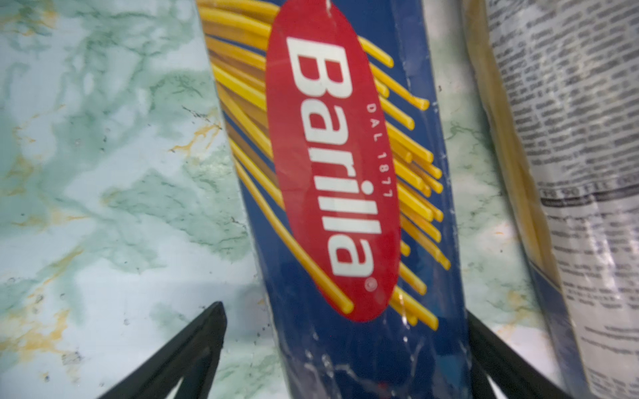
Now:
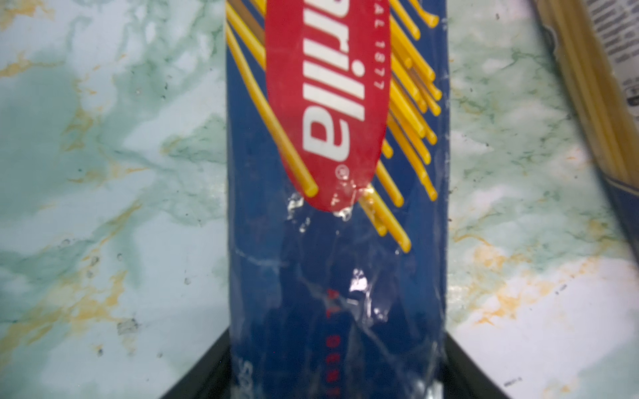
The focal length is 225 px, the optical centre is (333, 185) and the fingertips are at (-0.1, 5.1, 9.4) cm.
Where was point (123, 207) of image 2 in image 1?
[65, 252]
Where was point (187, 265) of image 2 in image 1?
[126, 308]
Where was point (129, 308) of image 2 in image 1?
[73, 342]
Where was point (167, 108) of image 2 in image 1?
[106, 161]
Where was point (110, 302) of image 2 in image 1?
[54, 336]
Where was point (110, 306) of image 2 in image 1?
[55, 339]
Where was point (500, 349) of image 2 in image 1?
out of view
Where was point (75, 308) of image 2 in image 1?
[22, 339]
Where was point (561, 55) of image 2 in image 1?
[494, 137]
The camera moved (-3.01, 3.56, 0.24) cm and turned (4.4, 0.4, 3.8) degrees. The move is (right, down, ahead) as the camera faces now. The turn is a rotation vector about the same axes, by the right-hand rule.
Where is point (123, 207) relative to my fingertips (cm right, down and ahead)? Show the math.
Match in image 1: (65, 252)
Lens distortion: small
Without the rotation = (65, 252) rotated by (-4.4, -0.4, -3.8) degrees = (59, 291)
Disparity in y = 291 − 207 = 84 px
Pixels from centre = 291 − 185 = 106 px
Depth = (focal length × move down − pixels from centre × move ahead) / disparity = (225 × 3.56 − 106 × 0.24) / 84 = (801 − 25.44) / 84 = 775.56 / 84 = 9.2 cm
Right of the camera = (x − centre x) × depth / focal length = (123 − 333) × 9.2 / 225 = -8.6 cm
Down from the camera = (y − centre y) × depth / focal length = (207 − 185) × 9.2 / 225 = 0.9 cm
From the fingertips = (right, down, depth) − fingertips = (-8.6, 0.9, 9.2) − (-0.1, 5.1, 9.4) = (-8.5, -4.2, -0.2) cm
If I closed now, would that point be between the fingertips? no
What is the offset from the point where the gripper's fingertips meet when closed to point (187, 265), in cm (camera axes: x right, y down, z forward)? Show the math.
Match in image 1: (126, 308)
Lens distortion: small
Without the rotation = (126, 308) rotated by (-4.4, -0.4, -3.8) degrees = (122, 347)
Disparity in y = 347 − 265 = 82 px
Pixels from centre = 347 − 185 = 162 px
Depth = (focal length × move down − pixels from centre × move ahead) / disparity = (225 × 3.56 − 162 × 0.24) / 82 = (801 − 38.88) / 82 = 762.12 / 82 = 9.3 cm
Right of the camera ≈ -6.1 cm
Down from the camera ≈ 3.1 cm
From the fingertips = (right, down, depth) − fingertips = (-6.1, 3.1, 9.3) − (-0.1, 5.1, 9.4) = (-6.0, -2.0, -0.1) cm
If I closed now, would that point be between the fingertips? no
